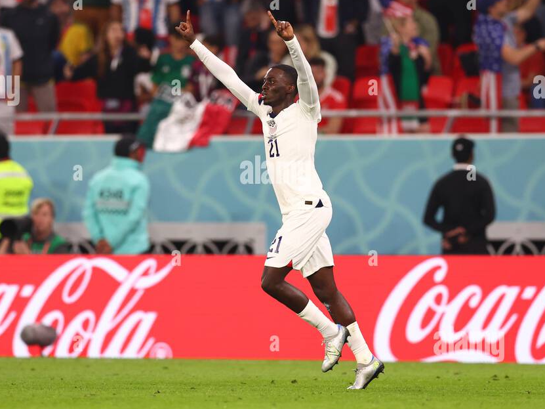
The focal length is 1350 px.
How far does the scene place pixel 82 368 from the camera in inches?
509

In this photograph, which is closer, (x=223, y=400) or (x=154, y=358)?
(x=223, y=400)

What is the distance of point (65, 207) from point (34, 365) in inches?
208

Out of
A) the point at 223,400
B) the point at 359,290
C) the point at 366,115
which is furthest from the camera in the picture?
the point at 366,115

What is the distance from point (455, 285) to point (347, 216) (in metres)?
4.09

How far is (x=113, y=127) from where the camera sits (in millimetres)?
18958

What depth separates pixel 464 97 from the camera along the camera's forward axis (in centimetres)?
1804

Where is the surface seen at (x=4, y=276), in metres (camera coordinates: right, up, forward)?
(-2.90, -0.77, 14.60)

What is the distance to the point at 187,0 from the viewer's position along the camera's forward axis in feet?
64.4

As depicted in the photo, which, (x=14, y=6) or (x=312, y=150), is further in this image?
(x=14, y=6)

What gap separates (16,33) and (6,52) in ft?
1.20

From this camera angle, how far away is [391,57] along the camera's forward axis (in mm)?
18043

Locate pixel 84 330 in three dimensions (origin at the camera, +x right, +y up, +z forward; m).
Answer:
(-2.01, -1.35, 14.50)

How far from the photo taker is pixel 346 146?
58.3 ft

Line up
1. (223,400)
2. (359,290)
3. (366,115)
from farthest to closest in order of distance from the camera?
(366,115) → (359,290) → (223,400)

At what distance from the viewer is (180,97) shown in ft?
58.6

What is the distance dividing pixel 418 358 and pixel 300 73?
4729mm

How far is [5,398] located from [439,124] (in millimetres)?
9366

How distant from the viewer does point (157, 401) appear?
9.93m

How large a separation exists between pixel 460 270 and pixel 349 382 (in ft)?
9.53

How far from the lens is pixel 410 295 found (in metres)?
14.0

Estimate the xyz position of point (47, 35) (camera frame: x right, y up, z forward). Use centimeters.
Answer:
(-314, 235, 1887)

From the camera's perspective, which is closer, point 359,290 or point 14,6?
point 359,290
